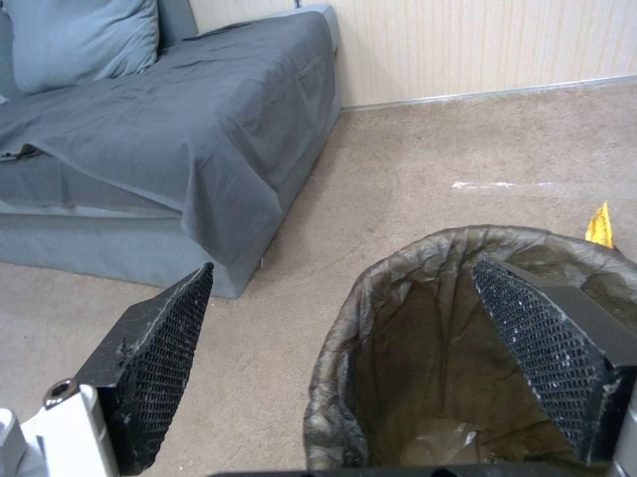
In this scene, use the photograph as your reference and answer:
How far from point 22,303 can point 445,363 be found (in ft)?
3.65

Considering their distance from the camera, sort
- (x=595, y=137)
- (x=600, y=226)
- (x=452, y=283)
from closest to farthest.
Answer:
1. (x=452, y=283)
2. (x=600, y=226)
3. (x=595, y=137)

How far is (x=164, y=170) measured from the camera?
56.3cm

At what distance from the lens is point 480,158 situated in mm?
843

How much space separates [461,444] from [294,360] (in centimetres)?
29.4

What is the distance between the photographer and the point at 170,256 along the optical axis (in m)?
0.72

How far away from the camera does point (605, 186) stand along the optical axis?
26.46 inches

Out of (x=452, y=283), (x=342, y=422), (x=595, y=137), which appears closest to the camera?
(x=342, y=422)

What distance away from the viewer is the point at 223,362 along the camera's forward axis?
631 mm

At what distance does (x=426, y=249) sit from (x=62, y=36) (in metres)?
1.25

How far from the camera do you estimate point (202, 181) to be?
0.55 meters

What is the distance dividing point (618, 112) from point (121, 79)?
1353mm

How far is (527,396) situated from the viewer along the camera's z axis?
1.131 ft

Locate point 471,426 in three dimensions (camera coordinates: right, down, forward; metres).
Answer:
(0.196, 0.177, 0.408)

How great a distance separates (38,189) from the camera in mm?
711

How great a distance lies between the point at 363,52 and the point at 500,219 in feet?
2.15

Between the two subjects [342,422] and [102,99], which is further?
[102,99]

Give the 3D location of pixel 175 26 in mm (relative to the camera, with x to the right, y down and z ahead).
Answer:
(-495, -565, 1126)

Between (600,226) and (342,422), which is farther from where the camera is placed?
(600,226)

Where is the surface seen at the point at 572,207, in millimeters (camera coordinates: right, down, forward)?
(528, -53, 662)

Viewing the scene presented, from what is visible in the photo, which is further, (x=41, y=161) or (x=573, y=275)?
(x=41, y=161)

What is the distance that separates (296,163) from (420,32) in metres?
0.57

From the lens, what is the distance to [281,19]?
97.3 cm
